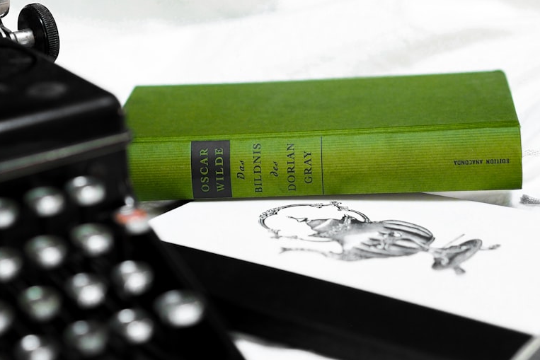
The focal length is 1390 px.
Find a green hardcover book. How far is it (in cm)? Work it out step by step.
Position in the image: (325, 136)
Endpoints: (130, 147), (518, 130)
Size in the image = √((518 - 130)² + (147 - 130)²) = 388 px
Real size ≈ 18.0 cm
Depth = focal length × real size / size in the image = 1390 × 18.0 / 388 = 64.5 cm
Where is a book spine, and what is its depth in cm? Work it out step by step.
Position in the image: (326, 163)
Endpoints: (131, 169), (519, 158)
Size in the image = √((519 - 131)² + (169 - 158)²) = 388 px
Real size ≈ 17.8 cm
Depth = focal length × real size / size in the image = 1390 × 17.8 / 388 = 63.8 cm
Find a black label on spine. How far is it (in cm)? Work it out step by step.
Position in the image: (211, 169)
Endpoints: (209, 141), (213, 197)
Size in the image = √((213 - 209)² + (197 - 141)²) = 56 px
Real size ≈ 2.6 cm
Depth = focal length × real size / size in the image = 1390 × 2.6 / 56 = 64.5 cm
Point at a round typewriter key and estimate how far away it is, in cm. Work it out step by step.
Position in the image: (180, 308)
Endpoints: (154, 305), (204, 310)
Size in the image = √((204 - 154)² + (310 - 305)²) = 50 px
Real size ≈ 1.8 cm
Depth = focal length × real size / size in the image = 1390 × 1.8 / 50 = 50.0 cm
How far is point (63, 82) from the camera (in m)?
0.507
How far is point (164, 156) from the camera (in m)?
0.645
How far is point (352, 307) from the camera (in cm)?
54.7
